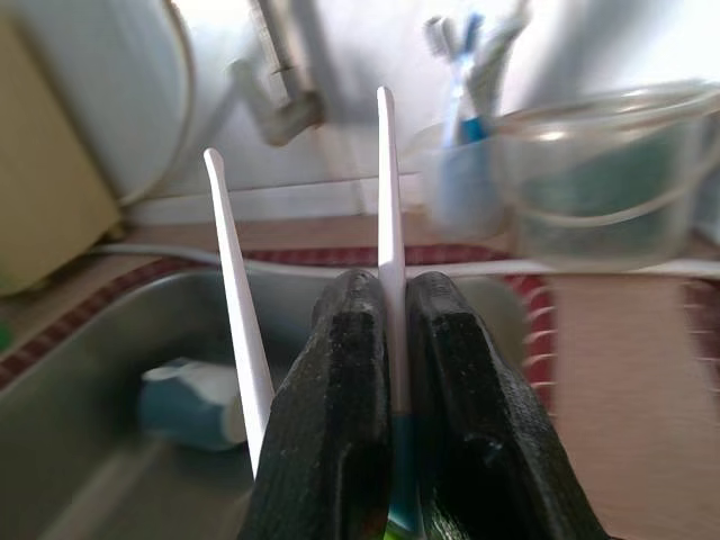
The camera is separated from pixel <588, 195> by 0.251 meters.
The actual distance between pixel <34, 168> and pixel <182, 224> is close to 0.153 meters.
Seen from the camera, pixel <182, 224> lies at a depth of 0.541 meters.
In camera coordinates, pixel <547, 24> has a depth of 0.309 meters.
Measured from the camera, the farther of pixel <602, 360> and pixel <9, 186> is pixel <9, 186>.
